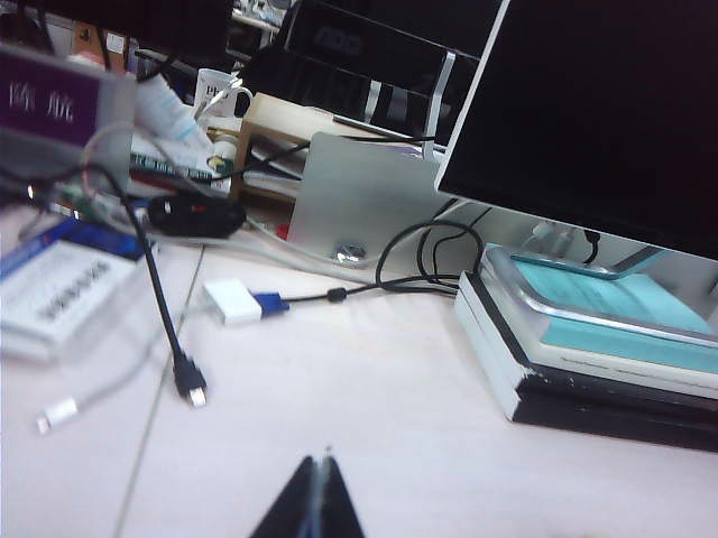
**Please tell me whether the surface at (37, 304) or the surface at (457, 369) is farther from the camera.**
the surface at (457, 369)

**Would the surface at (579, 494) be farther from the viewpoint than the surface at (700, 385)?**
nope

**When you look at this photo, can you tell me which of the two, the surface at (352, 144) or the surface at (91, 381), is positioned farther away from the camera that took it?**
the surface at (352, 144)

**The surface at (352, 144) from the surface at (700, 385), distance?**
48.5 cm

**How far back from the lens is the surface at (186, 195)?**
64.2 cm

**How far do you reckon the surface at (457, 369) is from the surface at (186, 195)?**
39.2 cm

